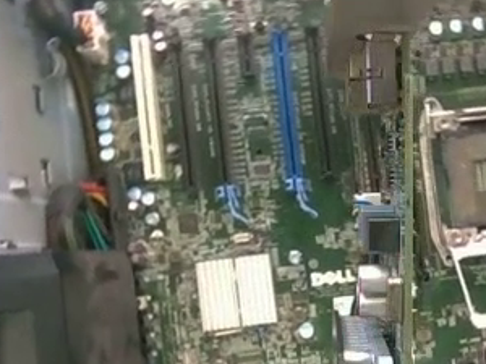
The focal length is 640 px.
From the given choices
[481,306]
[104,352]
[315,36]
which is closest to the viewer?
[104,352]

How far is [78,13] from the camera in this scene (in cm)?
38.9

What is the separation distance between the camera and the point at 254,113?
394 mm

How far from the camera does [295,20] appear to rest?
397 mm

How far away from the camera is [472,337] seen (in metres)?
0.365

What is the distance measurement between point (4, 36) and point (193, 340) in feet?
0.631

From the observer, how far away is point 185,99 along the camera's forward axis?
1.309 feet

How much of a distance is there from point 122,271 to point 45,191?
56 mm

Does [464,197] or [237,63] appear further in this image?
[237,63]

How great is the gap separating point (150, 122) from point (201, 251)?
0.268ft

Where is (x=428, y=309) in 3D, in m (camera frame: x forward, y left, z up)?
(0.370, -0.111, -0.077)

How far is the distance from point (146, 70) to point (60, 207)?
10.3 cm

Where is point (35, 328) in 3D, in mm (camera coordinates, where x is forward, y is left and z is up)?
(267, 83, -60)

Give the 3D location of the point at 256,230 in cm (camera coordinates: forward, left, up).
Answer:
(38.6, -0.9, -2.9)

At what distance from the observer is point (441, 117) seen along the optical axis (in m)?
0.376

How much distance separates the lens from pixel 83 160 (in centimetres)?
39.3

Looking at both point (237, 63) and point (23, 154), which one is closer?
point (23, 154)

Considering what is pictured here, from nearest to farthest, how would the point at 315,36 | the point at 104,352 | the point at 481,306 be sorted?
the point at 104,352, the point at 481,306, the point at 315,36

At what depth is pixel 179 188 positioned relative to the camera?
1.296ft

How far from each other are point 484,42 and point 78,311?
0.278 metres

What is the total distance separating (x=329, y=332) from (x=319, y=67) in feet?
0.527

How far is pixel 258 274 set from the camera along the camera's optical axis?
0.376 metres

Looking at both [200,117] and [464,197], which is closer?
[464,197]
